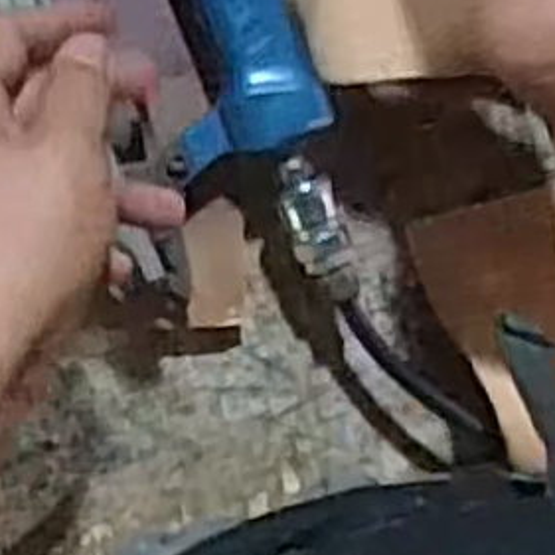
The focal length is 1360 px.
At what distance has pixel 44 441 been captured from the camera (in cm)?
54.8

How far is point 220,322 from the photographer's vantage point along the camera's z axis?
538 millimetres

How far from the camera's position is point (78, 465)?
55.2 cm

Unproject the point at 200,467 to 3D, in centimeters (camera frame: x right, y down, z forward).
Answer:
(-3.2, 7.8, 56.3)

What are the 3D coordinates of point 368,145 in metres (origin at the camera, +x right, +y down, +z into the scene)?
(0.037, -0.054, 0.560)

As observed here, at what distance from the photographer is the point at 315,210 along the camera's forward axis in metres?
0.515

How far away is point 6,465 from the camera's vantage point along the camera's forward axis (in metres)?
0.546

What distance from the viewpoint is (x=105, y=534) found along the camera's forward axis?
0.559 metres

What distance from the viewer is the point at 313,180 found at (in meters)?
0.513

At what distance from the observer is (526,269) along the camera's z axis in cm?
55.0

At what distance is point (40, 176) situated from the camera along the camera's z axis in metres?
0.383

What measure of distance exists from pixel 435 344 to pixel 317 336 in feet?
0.157

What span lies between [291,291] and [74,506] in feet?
0.410

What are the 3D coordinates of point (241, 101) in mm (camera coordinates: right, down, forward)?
(-13, -65, 497)

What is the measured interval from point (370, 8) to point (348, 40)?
0.015 m
